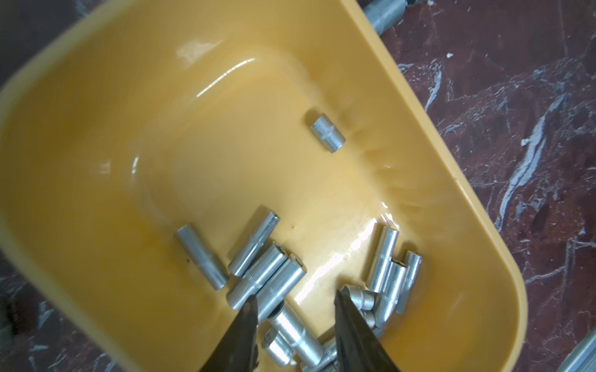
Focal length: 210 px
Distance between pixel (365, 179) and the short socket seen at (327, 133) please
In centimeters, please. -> I get 4.5 centimeters.
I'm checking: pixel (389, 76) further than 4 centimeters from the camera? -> yes
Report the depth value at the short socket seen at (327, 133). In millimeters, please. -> The short socket seen at (327, 133) sits about 143 millimeters away.
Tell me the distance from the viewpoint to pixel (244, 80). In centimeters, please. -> Depth: 14.4 centimeters.
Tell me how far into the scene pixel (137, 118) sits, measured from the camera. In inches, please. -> Its depth is about 5.0 inches.
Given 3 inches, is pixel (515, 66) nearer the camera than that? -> no
